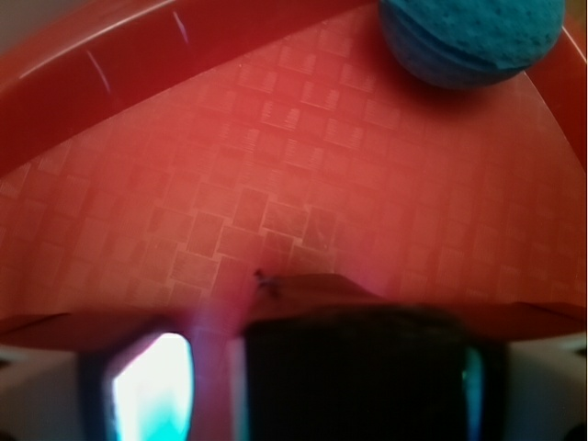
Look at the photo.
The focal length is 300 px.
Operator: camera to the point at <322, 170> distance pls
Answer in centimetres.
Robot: 7.5 cm
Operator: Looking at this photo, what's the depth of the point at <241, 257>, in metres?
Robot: 0.071 m
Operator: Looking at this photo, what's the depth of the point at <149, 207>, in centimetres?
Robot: 7.1 cm
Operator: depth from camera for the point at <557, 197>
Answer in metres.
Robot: 0.078 m
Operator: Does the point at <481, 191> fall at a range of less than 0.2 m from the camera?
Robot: yes
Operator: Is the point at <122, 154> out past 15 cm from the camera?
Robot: no
